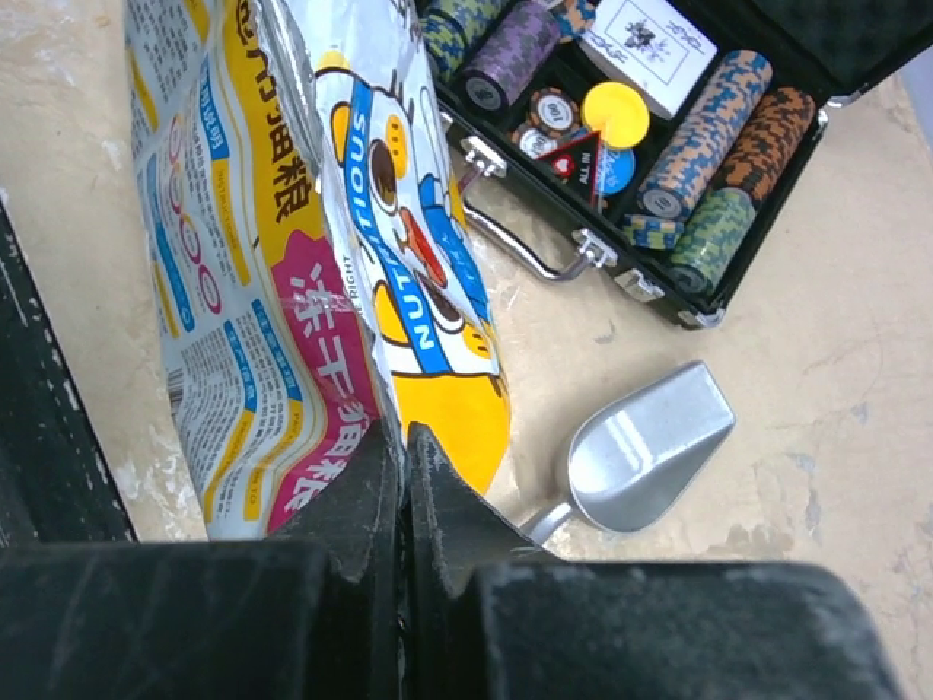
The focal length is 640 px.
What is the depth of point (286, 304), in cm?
17.4
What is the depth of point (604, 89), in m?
0.444
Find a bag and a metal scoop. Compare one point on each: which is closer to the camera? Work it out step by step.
Bag: at (292, 263), depth ≈ 16.9 cm
Metal scoop: at (642, 445), depth ≈ 43.1 cm
Depths: 16.9 < 43.1
Closer to the camera: bag
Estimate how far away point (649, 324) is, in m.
0.461
